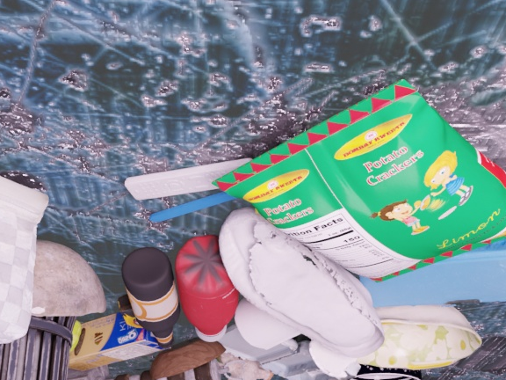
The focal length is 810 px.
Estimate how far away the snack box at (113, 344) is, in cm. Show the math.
Edges: (72, 369), (167, 346)
True span across the line of sight ~ 14.6 cm
Span in pixels = sqrt((167 - 72)**2 + (369 - 346)**2) = 98 px
Depth = focal length * true span / span in pixels = 810 * 14.6 / 98 = 120.7 cm
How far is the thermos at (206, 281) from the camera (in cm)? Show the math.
Edges: (186, 241), (222, 335)
True span across the line of sight ~ 12.5 cm
Span in pixels = sqrt((222 - 186)**2 + (335 - 241)**2) = 101 px
Depth = focal length * true span / span in pixels = 810 * 12.5 / 101 = 100.2 cm
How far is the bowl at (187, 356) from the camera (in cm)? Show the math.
Edges: (150, 372), (221, 344)
True span across the line of sight ~ 11.0 cm
Span in pixels = sqrt((221 - 150)**2 + (372 - 344)**2) = 76 px
Depth = focal length * true span / span in pixels = 810 * 11.0 / 76 = 117.2 cm
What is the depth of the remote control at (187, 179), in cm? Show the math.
Edges: (124, 181), (251, 160)
True span across the line of sight ~ 12.5 cm
Span in pixels = sqrt((251 - 124)**2 + (181 - 160)**2) = 129 px
Depth = focal length * true span / span in pixels = 810 * 12.5 / 129 = 78.5 cm
